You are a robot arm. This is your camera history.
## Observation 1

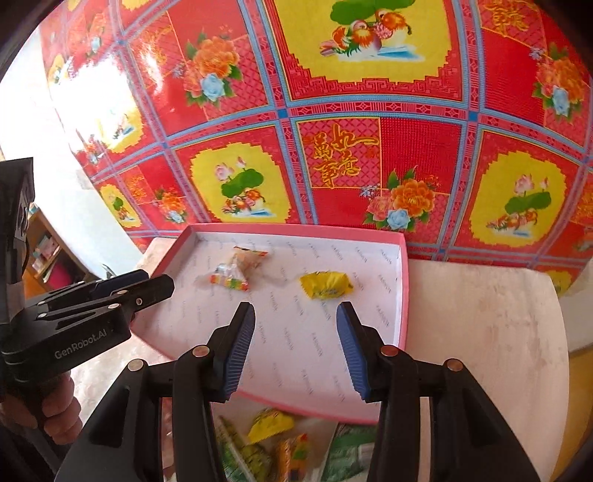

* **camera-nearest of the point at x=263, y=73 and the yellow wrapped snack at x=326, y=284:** point at x=263, y=73
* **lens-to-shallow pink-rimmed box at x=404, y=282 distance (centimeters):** 17
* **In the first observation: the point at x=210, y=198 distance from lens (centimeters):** 25
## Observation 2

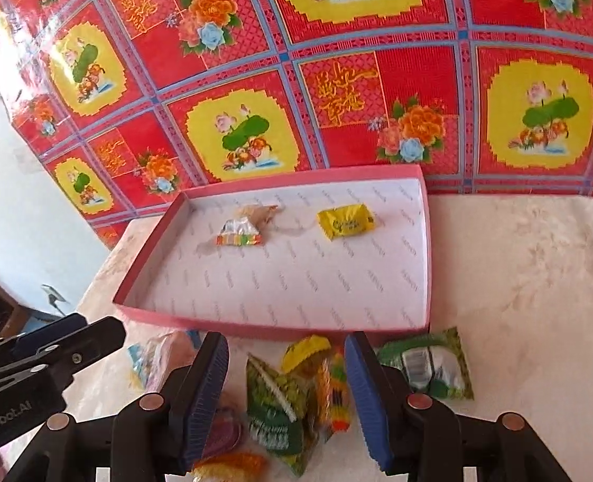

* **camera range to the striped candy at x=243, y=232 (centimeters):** 31
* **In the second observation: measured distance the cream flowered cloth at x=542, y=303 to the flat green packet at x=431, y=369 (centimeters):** 11
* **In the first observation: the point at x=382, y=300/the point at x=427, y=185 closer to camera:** point at x=427, y=185
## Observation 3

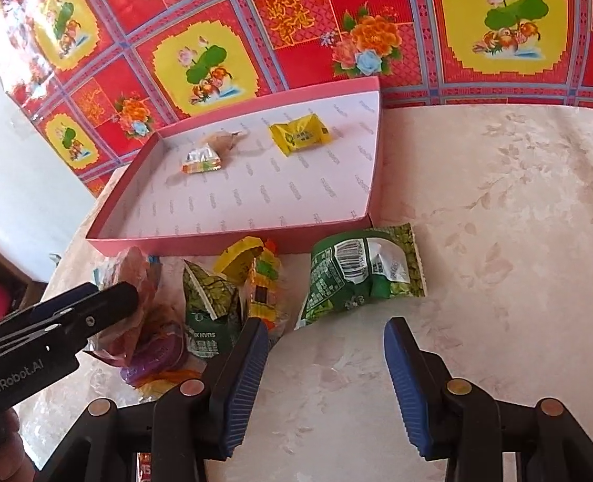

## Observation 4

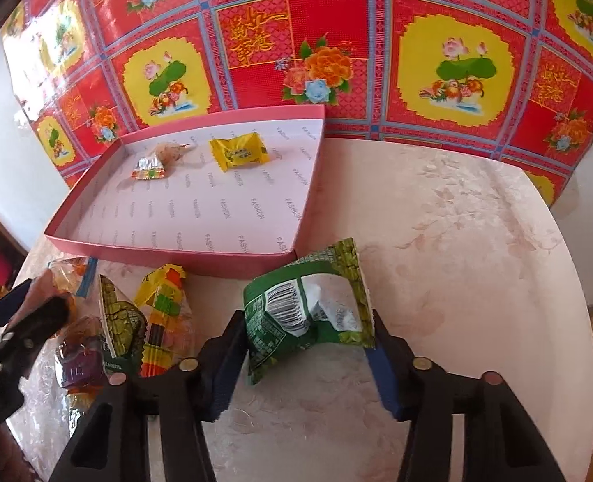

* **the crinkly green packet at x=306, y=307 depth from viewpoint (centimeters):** 9
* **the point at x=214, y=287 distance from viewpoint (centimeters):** 14
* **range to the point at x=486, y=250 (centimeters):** 13
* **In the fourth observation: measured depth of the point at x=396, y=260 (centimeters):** 14
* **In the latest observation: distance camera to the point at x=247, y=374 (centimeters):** 11
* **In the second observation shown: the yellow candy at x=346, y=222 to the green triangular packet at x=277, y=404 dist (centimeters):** 16
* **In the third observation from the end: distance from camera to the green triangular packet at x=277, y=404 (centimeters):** 16
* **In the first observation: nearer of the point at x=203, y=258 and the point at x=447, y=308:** point at x=447, y=308
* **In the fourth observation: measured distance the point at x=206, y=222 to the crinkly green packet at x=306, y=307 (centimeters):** 12
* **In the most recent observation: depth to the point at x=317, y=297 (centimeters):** 9
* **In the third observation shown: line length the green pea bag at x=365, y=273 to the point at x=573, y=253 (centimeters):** 13
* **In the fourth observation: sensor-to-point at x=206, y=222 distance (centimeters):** 18
